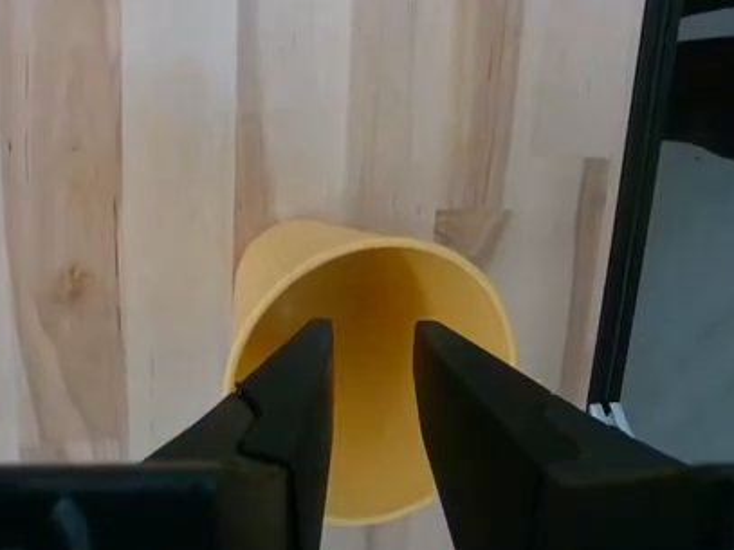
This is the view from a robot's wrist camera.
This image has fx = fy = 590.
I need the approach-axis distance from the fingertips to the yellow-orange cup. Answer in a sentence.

That'd be 12.8 cm.

